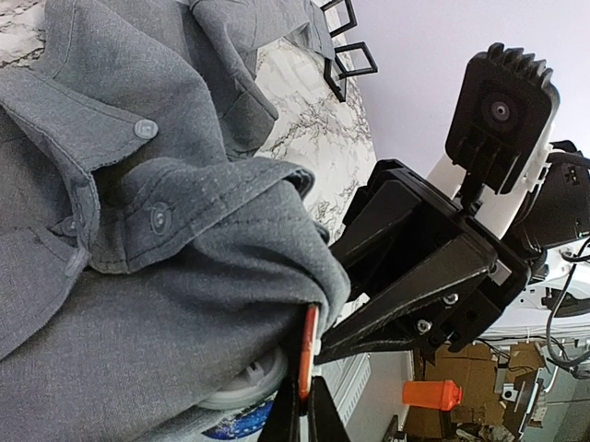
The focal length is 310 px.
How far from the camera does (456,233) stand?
13.1cm

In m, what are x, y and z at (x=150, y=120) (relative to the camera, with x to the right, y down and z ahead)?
(-0.087, -0.062, 0.159)

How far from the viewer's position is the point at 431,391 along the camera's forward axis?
2.450ft

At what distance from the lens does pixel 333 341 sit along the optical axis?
0.314 ft

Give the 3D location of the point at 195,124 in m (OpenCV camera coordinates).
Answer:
(-0.059, -0.057, 0.161)

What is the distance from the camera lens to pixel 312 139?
421mm

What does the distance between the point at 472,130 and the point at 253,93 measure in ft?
0.652

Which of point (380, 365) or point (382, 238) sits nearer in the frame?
point (382, 238)

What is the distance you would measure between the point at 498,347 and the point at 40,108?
99.1cm

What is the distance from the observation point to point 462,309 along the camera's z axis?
0.143 meters

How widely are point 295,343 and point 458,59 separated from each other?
0.704 meters

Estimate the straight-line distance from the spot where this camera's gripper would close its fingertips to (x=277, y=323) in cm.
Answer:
2.4

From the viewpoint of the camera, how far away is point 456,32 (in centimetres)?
53.5

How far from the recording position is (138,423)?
3.32 inches

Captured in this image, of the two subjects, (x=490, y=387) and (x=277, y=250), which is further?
(x=490, y=387)

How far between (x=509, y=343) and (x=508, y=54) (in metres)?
0.878

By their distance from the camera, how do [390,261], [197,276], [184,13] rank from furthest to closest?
1. [184,13]
2. [390,261]
3. [197,276]

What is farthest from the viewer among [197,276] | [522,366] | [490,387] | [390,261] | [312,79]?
[490,387]

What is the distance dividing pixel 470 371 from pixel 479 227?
2638mm

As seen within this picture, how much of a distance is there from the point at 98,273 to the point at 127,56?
12.5 centimetres

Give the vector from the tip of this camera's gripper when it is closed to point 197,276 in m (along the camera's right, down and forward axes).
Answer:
(-0.040, -0.034, 0.019)

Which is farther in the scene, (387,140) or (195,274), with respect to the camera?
(387,140)

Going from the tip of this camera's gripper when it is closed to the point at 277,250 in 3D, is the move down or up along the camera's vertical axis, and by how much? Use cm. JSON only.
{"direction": "up", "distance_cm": 4.5}

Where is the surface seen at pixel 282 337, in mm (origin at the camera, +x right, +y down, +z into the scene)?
(-6, 37, 101)

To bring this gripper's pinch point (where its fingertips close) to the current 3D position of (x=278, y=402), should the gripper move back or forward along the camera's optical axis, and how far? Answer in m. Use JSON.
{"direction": "back", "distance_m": 0.019}

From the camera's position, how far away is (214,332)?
0.103 meters

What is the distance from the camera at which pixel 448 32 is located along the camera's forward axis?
0.543 metres
